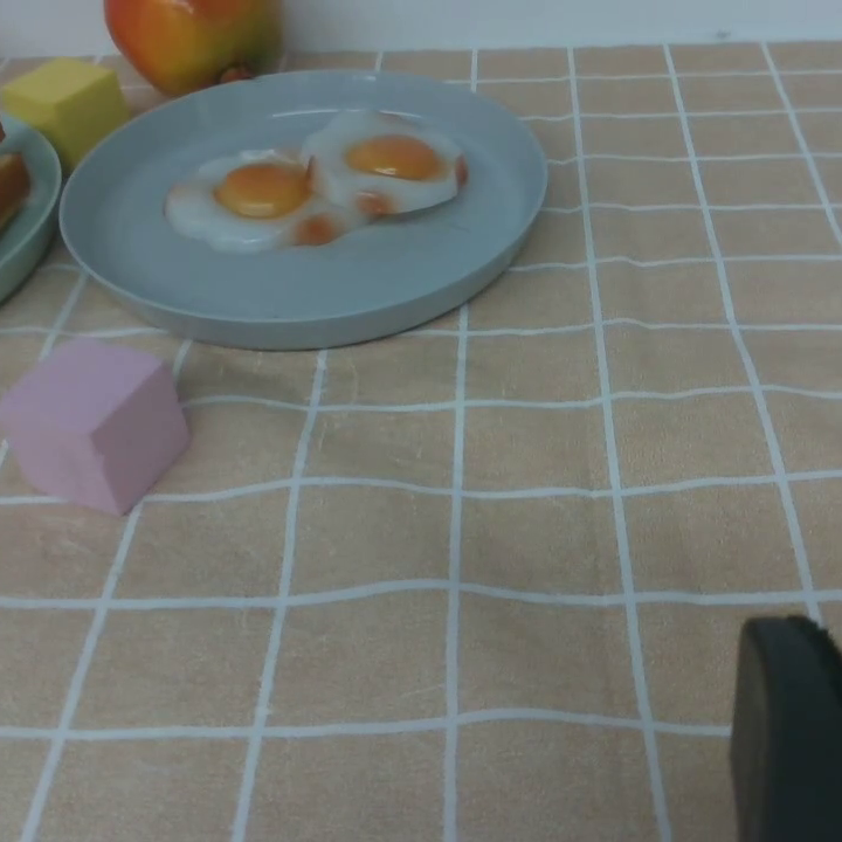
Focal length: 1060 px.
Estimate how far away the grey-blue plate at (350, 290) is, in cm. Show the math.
True size ≈ 18.4 cm
Opposite edges: (60, 222), (543, 198)
Size in the image = √((543 - 60)² + (222 - 198)²) = 484 px
Distance = focal length · true size / size in the image = 1060 · 18.4 / 484 = 40.3 cm
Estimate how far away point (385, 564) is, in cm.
29.7
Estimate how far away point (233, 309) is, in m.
0.384
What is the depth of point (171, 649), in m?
0.279
